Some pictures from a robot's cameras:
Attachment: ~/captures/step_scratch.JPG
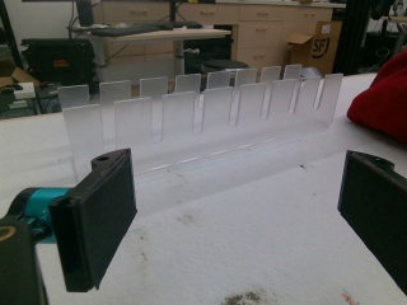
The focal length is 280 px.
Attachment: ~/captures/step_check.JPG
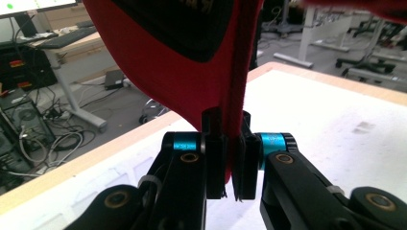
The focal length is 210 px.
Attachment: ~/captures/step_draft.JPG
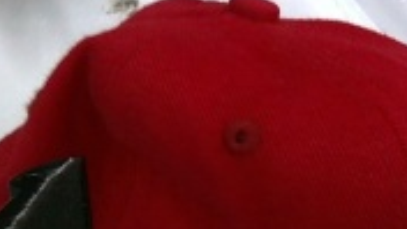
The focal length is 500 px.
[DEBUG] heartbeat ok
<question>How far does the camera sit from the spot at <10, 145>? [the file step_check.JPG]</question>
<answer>That's 117.7 cm.</answer>
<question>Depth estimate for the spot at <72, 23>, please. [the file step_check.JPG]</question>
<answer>Maybe 207.4 cm.</answer>
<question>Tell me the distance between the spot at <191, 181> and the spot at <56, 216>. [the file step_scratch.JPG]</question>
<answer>Roughly 17.8 cm.</answer>
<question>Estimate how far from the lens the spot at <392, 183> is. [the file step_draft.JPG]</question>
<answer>Its depth is about 10.3 cm.</answer>
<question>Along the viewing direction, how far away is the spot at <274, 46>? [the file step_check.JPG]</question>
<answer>About 296.3 cm.</answer>
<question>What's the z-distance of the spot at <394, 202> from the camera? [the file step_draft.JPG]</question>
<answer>The depth is 10.0 cm.</answer>
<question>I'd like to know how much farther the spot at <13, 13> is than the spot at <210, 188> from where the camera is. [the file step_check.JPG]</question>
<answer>The gap is 112.9 cm.</answer>
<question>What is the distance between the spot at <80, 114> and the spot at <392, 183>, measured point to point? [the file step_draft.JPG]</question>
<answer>Just about 7.1 cm.</answer>
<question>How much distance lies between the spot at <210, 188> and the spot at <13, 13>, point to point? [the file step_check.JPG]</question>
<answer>Around 170.3 cm, point to point.</answer>
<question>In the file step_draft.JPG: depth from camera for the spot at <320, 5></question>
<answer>Around 33.1 cm.</answer>
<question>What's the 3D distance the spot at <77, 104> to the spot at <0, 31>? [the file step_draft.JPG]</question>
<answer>About 23.3 cm, straight-line.</answer>
